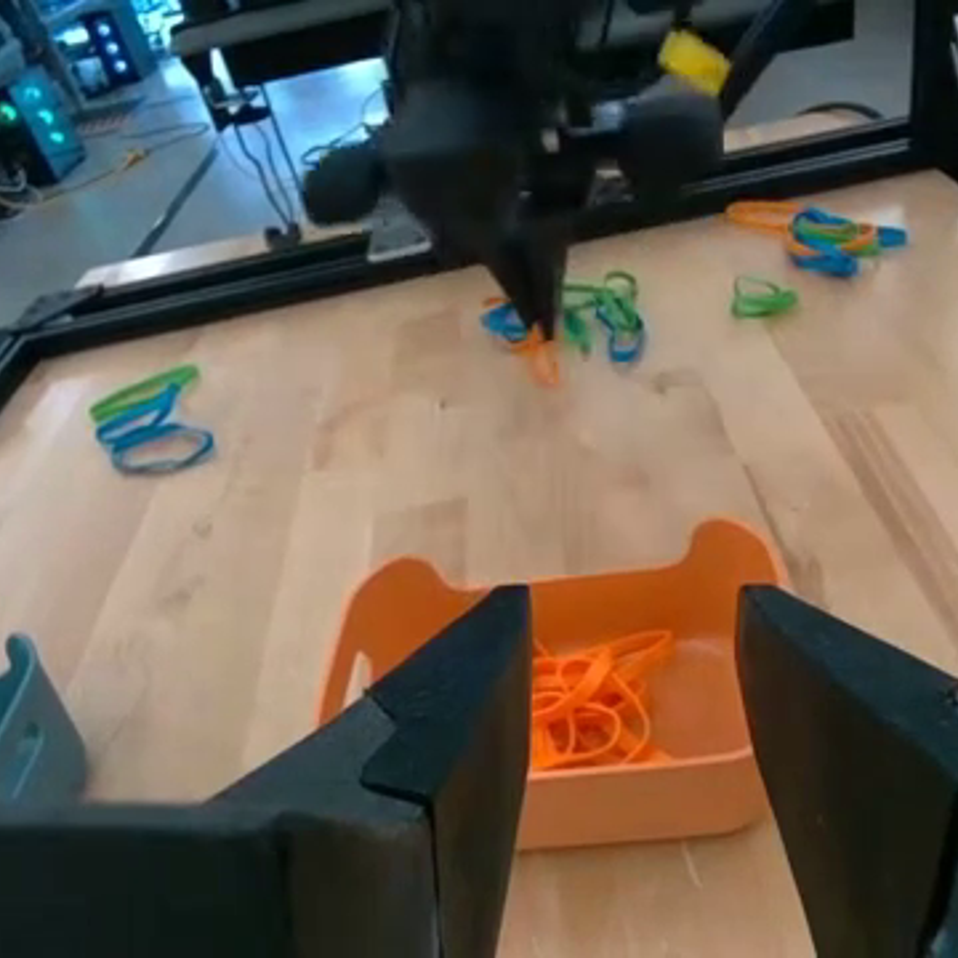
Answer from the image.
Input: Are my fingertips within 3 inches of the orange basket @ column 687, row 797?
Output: nope
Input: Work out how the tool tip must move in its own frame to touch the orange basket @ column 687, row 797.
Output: right 1.1 inches, down 4.6 inches, forward 4.4 inches
